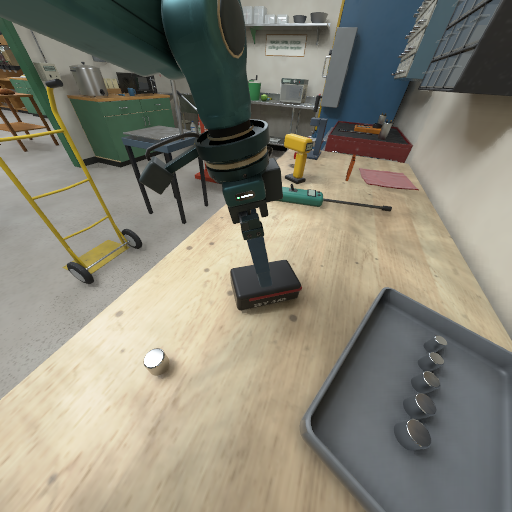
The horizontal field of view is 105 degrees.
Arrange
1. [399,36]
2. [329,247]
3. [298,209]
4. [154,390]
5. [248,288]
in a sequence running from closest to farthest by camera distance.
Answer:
[154,390], [248,288], [329,247], [298,209], [399,36]

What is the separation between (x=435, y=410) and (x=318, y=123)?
1.116 metres

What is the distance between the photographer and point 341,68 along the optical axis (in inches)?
59.56

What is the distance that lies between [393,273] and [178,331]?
447 mm

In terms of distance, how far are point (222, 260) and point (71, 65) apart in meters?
4.066

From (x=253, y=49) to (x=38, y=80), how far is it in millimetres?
3328

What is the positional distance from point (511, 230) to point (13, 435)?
82.5cm

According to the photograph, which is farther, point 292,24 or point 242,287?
point 292,24

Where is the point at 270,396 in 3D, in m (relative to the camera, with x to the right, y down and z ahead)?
(0.019, 0.181, 0.253)

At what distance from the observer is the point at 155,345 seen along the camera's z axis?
0.293 metres

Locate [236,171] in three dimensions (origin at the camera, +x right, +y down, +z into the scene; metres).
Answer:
(-0.017, -0.076, 0.176)

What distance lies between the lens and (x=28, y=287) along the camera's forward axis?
1.425 meters

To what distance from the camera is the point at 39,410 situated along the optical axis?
232mm

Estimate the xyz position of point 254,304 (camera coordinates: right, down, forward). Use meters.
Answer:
(-0.003, 0.083, 0.337)

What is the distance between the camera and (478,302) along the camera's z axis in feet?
1.254

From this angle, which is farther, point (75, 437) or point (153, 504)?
point (75, 437)

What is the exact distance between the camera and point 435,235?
55.1 cm

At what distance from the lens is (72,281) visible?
1.484 m

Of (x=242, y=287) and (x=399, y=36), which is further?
(x=399, y=36)

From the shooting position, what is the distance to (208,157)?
17.0 centimetres

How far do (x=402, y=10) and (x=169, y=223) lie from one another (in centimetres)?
244.9

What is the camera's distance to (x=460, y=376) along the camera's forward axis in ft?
0.908

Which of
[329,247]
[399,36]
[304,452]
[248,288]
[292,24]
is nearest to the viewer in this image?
[304,452]
